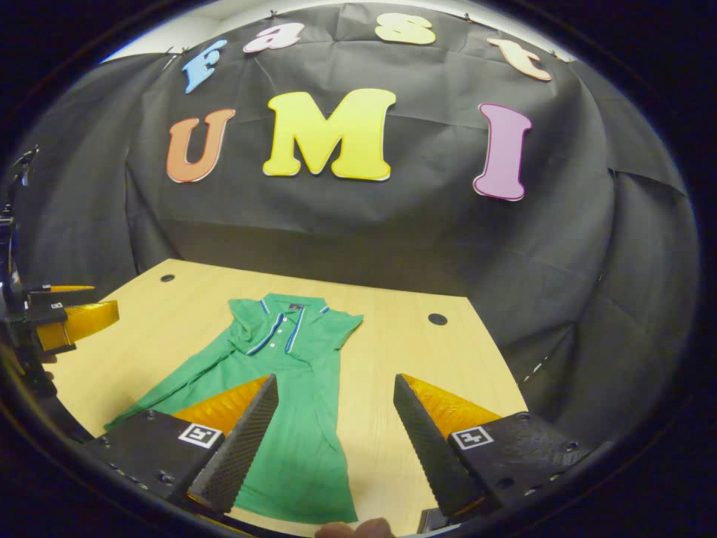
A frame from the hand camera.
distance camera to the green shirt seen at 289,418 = 28 cm
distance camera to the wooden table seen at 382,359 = 44 cm
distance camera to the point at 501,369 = 41 cm
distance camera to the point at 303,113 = 50 cm
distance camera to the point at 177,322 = 43 cm
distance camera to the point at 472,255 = 63 cm
